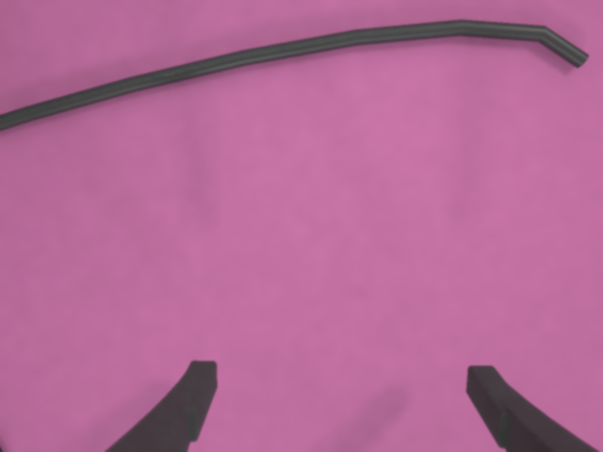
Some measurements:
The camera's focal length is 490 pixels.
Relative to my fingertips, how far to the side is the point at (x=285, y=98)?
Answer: 0.018m left
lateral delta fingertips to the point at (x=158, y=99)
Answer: 0.062m left
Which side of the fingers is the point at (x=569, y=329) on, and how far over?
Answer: 0.085m right
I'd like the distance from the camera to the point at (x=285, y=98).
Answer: 0.166m
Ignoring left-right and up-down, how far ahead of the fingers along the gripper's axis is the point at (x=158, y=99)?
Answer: 0.028m
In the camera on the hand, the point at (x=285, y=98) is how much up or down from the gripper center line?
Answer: 0.087m up
